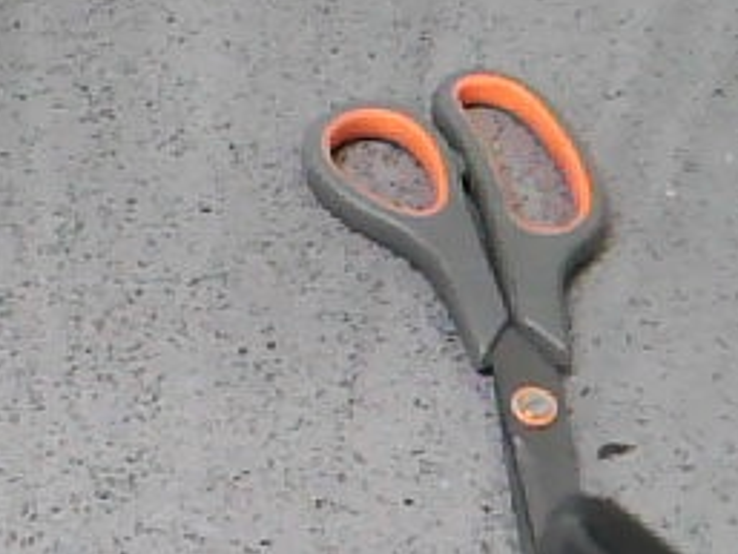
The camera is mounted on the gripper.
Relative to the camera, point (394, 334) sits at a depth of 36 centimeters.
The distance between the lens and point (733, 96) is 44 centimeters.
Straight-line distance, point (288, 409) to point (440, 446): 4 centimeters.
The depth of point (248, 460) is 33 centimeters.
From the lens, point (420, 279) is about 37 centimeters away.
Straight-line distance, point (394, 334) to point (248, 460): 5 centimeters.
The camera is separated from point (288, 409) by 34 centimeters.
